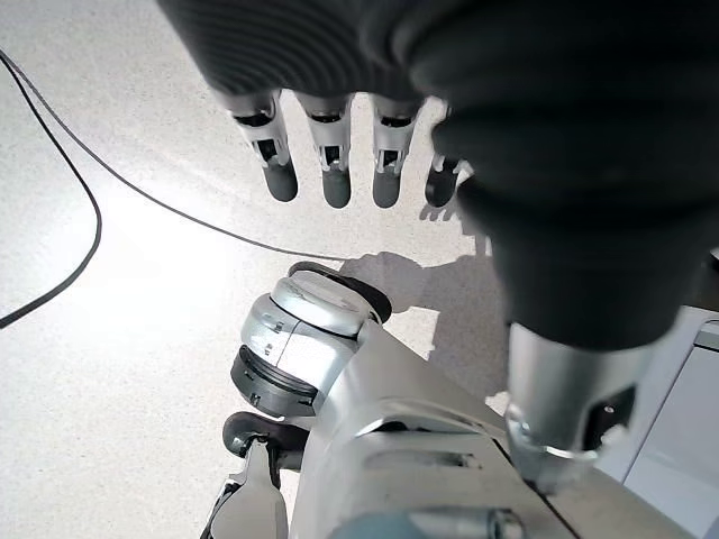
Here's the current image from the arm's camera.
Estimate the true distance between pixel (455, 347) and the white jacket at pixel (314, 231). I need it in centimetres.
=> Can't see any white jacket
From where this photo was taken, how far away is the speckled floor at pixel (125, 314)? I need it in centimetres.
=> 60.8
the depth at pixel (219, 428)? I need it in centimetres.
=> 64.0
